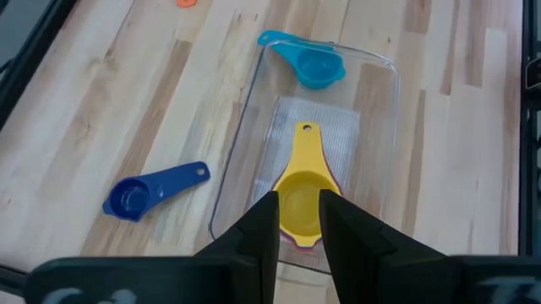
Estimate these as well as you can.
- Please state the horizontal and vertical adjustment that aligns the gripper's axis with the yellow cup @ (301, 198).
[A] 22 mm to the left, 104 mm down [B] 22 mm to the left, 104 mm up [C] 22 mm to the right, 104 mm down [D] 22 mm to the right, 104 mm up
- [C]
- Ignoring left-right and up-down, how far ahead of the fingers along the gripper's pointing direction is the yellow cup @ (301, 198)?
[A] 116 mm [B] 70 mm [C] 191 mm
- [C]
